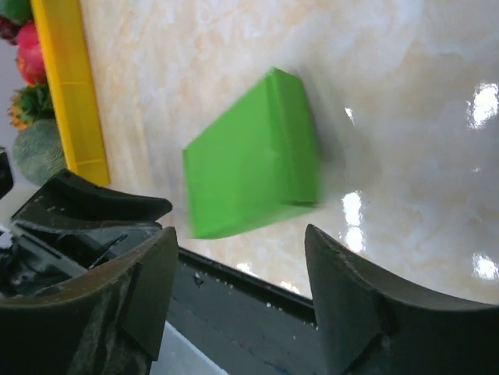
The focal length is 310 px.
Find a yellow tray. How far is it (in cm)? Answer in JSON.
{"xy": [58, 17], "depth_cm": 44.0}
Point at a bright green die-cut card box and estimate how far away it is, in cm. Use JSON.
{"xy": [252, 166], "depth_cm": 18.7}
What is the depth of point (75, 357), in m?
0.061
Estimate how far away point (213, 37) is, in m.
0.246
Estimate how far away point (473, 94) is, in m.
0.128
